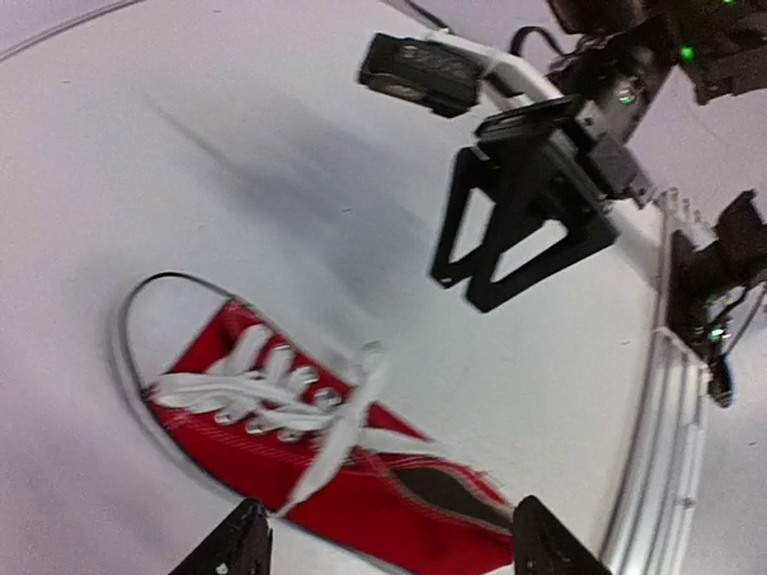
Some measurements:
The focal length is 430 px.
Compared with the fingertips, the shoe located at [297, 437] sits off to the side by 0.048 meters left.
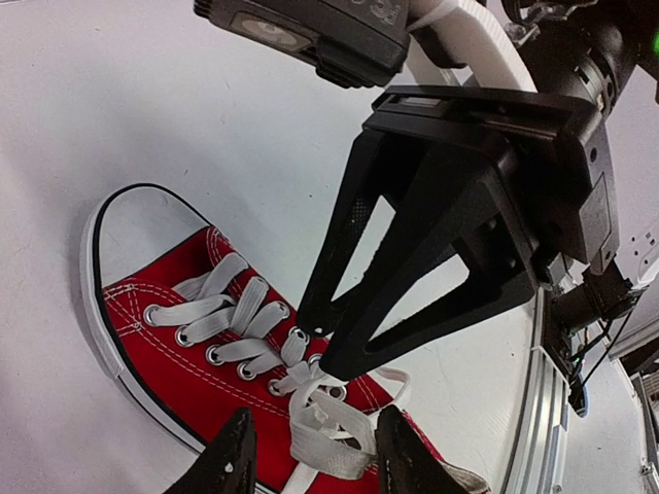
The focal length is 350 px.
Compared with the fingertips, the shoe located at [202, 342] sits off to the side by 0.053 meters left.
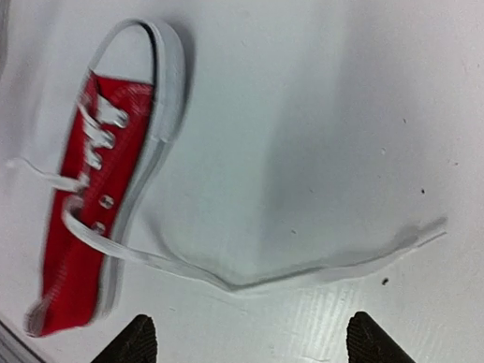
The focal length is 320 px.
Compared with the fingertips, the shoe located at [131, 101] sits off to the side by 0.079 meters left.
